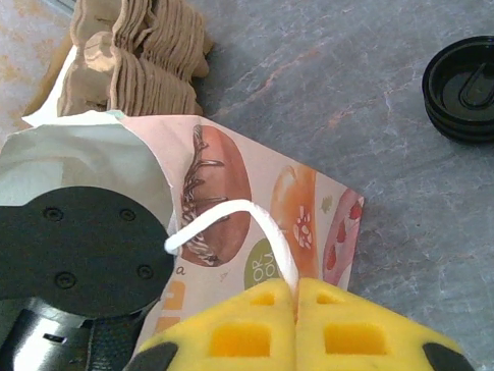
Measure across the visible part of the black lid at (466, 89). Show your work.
Physical size ≈ 8.9 cm
Edges: (464, 40), (470, 142)
Size in the image = √((470 - 464)² + (142 - 40)²) = 102 px
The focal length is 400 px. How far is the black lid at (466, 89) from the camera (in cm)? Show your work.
Depth = focal length · physical size / size in the image = 400 · 8.9 / 102 = 34.9 cm
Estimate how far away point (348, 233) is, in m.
0.36
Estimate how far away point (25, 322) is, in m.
0.12
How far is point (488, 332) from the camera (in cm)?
30.5
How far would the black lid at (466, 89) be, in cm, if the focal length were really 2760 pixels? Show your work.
Depth = focal length · physical size / size in the image = 2760 · 8.9 / 102 = 240.8 cm
